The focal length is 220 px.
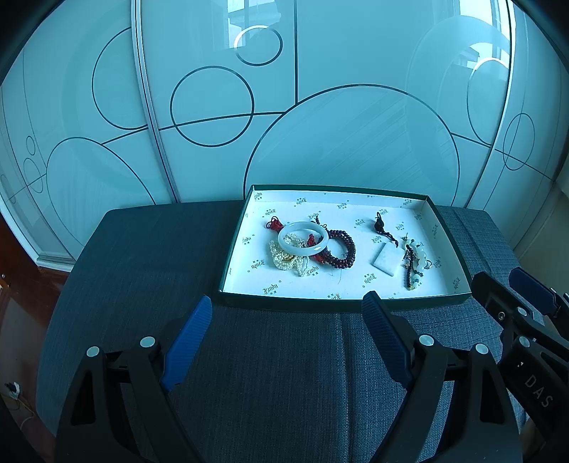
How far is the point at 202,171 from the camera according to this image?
387 millimetres

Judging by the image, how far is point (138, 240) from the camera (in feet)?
1.09

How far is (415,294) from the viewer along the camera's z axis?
0.845 feet

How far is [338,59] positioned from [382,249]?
0.992 ft

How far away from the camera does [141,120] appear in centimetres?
29.1

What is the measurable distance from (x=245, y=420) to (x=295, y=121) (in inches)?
16.38

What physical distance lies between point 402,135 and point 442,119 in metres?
0.10

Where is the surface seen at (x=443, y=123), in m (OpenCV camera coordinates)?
(0.304, -0.221, 0.296)

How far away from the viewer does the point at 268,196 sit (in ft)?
1.24

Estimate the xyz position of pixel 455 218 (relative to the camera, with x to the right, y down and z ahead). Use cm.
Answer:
(36.1, -4.3, 36.4)

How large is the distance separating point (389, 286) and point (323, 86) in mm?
314

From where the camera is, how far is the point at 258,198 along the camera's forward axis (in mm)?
380

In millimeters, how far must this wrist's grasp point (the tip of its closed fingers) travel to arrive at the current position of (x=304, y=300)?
105

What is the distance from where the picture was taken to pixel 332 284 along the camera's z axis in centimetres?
27.7

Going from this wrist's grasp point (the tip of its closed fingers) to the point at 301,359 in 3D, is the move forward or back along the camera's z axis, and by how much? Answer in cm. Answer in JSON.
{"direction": "forward", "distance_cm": 8.2}

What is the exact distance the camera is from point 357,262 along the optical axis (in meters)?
0.30

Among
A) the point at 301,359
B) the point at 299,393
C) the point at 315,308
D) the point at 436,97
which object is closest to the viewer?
the point at 299,393

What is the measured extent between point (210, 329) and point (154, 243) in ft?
0.64

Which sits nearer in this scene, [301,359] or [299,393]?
[299,393]

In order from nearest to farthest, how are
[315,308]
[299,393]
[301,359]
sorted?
1. [299,393]
2. [301,359]
3. [315,308]

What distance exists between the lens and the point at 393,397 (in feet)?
0.56

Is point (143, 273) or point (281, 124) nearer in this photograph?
point (143, 273)

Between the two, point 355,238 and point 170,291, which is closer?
point 170,291

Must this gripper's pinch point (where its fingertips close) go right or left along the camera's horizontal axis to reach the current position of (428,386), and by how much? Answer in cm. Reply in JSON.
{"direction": "right", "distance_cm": 4.4}

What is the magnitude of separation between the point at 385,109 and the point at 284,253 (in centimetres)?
29.4

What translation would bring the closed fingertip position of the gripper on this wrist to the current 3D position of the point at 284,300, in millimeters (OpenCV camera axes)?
(-2, 34, 102)

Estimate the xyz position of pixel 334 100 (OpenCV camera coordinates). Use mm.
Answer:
(75, -220, 293)
